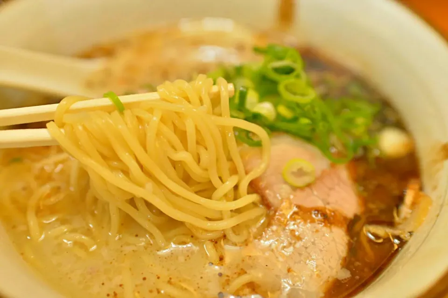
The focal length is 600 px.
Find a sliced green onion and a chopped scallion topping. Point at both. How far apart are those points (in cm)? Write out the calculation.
Sliced green onion: pixel (296, 91), depth ≈ 23.3 cm
Chopped scallion topping: pixel (297, 104), depth ≈ 22.9 cm
Offset in the image plane ≈ 0.6 cm
Depth offset = 23.3 - 22.9 = 0.4 cm
Distance = √(offset in the image plane² + depth offset²) = √(0.6² + 0.4²) = 0.7 cm
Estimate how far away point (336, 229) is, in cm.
21.4
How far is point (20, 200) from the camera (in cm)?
21.9
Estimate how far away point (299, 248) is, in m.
0.21
